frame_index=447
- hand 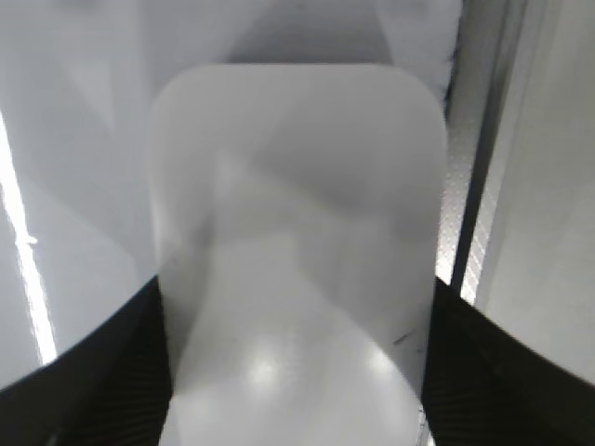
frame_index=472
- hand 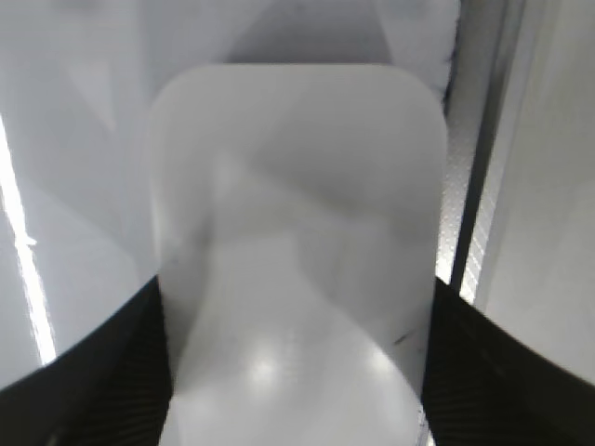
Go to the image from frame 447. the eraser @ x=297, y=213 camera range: 92mm.
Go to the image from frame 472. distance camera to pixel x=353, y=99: 86mm.
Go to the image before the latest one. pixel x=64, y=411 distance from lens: 64mm.
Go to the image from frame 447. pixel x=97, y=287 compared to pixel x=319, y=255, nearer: Pixel x=319, y=255.
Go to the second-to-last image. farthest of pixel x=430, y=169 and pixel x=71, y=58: Pixel x=71, y=58.
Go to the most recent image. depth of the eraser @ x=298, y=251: 95mm.
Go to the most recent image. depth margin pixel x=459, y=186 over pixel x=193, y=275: 27mm.
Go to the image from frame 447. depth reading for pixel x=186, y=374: 105mm.
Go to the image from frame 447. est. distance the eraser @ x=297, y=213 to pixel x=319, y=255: 10mm.
